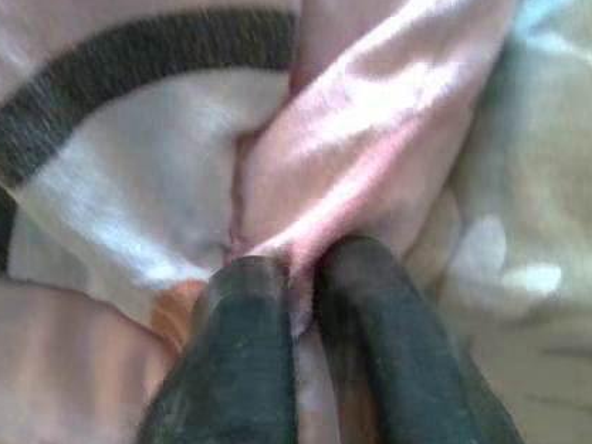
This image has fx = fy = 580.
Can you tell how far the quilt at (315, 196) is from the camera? 9.2 centimeters
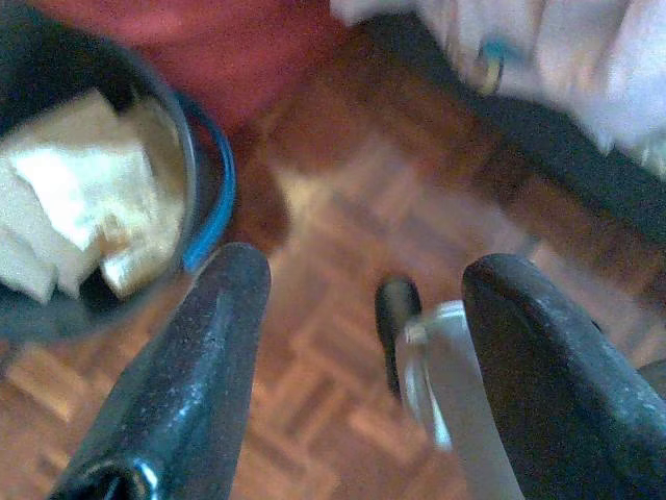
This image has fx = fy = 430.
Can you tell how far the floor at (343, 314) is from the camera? 64.7 centimeters
